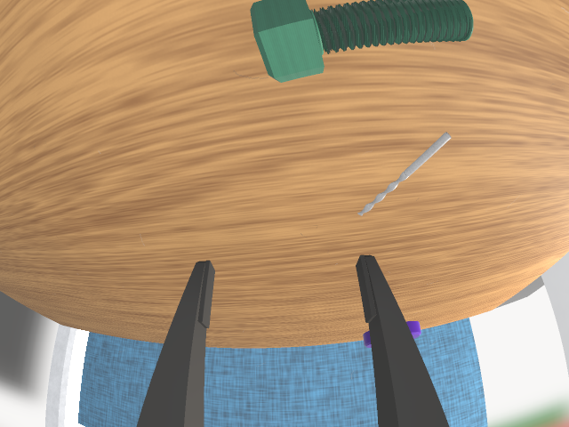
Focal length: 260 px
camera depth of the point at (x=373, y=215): 4.7 inches.
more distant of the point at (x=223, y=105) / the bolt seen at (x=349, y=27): The point at (x=223, y=105).
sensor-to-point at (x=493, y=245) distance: 6.1 inches.
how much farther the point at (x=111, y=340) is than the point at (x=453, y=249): 15.9 inches.
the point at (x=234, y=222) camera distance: 4.8 inches.
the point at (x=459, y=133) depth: 3.2 inches.
